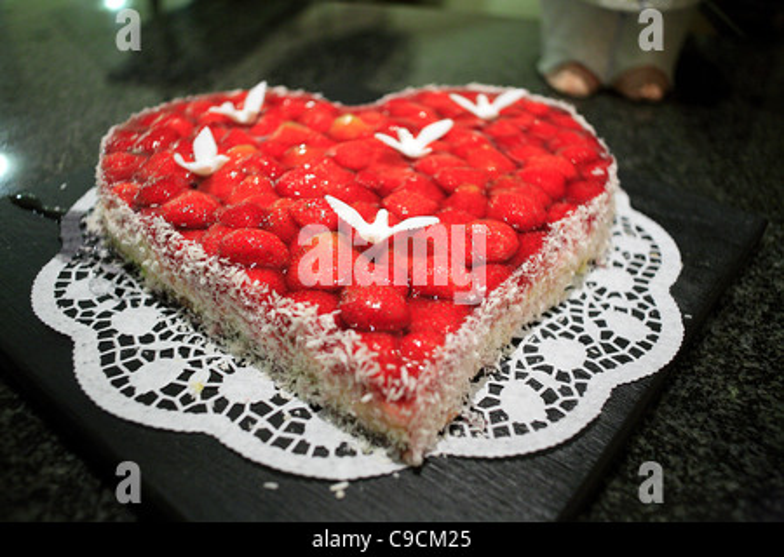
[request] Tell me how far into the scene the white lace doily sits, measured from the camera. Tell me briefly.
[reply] Close to 44.8 cm.
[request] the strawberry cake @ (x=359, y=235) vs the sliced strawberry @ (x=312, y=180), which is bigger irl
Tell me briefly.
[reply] Larger one: the strawberry cake.
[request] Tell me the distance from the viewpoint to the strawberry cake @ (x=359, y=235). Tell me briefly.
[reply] Around 47.2 cm.
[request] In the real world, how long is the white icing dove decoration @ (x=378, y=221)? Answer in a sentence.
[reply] It comes to about 4.8 cm.
